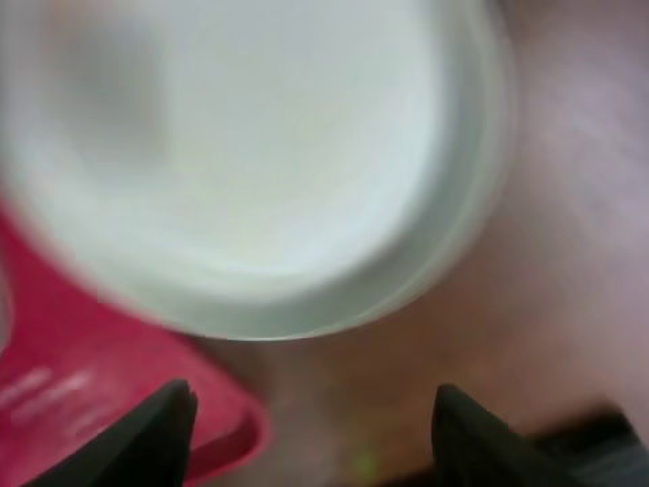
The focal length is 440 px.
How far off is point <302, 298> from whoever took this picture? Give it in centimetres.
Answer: 22.2
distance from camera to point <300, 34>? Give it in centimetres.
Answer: 16.3
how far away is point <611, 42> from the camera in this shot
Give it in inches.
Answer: 6.8
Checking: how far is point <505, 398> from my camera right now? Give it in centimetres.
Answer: 28.4
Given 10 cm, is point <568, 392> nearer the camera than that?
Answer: no
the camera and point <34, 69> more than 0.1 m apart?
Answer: yes
